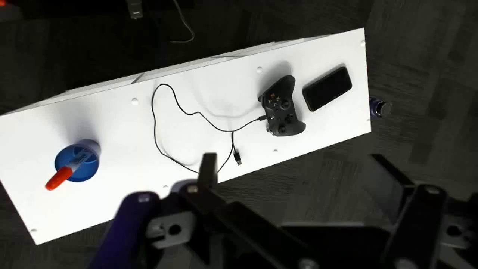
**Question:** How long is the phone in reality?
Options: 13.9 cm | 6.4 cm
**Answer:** 13.9 cm

